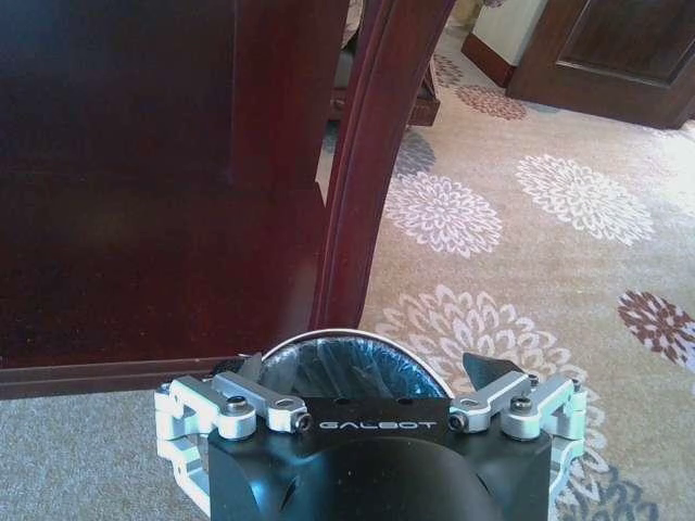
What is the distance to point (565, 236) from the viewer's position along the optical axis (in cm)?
112.1

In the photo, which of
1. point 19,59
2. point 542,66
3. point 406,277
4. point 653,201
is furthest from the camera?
point 542,66

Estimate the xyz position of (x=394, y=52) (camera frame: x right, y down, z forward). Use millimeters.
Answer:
(50, -201, 402)

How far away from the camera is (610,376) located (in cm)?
81.4

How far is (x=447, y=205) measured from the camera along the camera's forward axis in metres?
1.109

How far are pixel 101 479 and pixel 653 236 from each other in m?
1.422

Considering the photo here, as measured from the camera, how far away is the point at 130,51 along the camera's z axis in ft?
2.197

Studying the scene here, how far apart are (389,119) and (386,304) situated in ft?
1.452

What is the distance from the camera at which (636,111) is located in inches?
71.42

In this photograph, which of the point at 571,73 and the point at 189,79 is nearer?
the point at 189,79

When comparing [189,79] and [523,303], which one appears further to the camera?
[523,303]

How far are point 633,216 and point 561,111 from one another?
2.371ft

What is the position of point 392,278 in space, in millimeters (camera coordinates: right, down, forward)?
(104, 31, 884)

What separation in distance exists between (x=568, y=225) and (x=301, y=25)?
0.883m

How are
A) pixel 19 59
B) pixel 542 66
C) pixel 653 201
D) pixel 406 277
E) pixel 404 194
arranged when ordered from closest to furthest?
pixel 19 59, pixel 406 277, pixel 404 194, pixel 653 201, pixel 542 66

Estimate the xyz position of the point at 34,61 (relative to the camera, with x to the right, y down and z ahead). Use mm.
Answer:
(-477, -313, 650)

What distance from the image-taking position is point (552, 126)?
5.390ft

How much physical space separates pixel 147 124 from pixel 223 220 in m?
0.215

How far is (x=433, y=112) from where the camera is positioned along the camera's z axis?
46.63 inches

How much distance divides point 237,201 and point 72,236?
0.943 ft

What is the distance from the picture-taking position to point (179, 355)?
60.4cm

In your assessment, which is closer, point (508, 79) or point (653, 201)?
point (653, 201)

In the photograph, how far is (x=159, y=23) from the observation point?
25.62 inches
